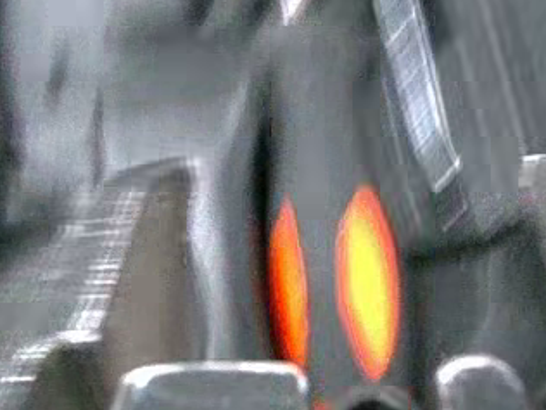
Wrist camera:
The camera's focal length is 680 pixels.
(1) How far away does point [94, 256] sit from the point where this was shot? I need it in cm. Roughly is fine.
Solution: The depth is 6cm.
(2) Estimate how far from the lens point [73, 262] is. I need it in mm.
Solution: Close to 65mm.
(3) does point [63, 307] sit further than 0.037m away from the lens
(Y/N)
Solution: Y
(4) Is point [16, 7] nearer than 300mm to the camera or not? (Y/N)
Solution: Y
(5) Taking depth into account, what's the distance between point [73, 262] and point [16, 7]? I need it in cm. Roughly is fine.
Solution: roughly 12cm
